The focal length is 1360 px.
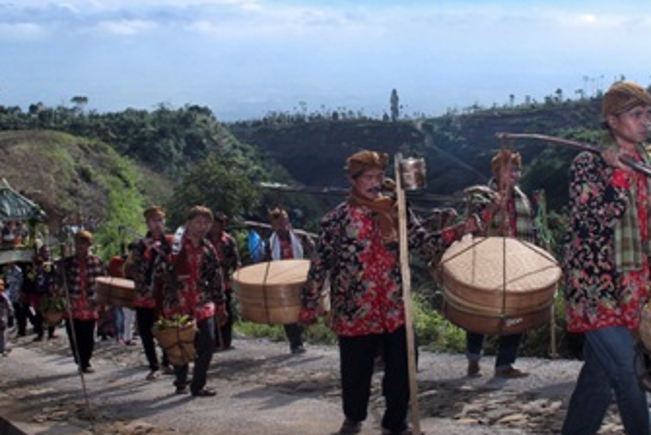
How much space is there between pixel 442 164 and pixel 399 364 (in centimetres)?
4586

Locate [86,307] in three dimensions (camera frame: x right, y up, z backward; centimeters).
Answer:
(-253, -96, -1445)

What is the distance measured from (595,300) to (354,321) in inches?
77.8

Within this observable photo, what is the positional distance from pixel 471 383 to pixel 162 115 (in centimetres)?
6637

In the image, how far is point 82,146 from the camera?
6360 cm

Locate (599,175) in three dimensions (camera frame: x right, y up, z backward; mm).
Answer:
(1317, 201, -6507)

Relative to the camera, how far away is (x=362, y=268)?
26.5 feet

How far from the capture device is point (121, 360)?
598 inches

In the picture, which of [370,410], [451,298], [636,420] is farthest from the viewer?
[370,410]

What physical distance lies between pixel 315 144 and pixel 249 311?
6259cm

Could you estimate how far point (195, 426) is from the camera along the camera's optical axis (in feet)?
31.1

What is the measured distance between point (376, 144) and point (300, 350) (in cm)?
5368

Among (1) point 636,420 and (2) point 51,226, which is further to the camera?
(2) point 51,226

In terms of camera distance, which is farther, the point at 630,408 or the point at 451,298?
the point at 451,298

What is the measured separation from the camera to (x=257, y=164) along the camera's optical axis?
60482 millimetres

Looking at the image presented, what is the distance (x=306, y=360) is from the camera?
1282 cm

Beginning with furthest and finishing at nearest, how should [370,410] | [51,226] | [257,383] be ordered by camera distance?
[51,226] > [257,383] > [370,410]

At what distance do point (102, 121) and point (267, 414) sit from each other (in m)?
68.3

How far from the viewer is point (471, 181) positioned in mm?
49609

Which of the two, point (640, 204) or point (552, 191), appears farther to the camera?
point (552, 191)

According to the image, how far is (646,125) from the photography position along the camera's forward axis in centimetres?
647

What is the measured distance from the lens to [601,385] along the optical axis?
658 centimetres

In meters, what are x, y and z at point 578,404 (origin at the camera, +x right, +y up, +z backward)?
(1.24, -0.92, -6.67)
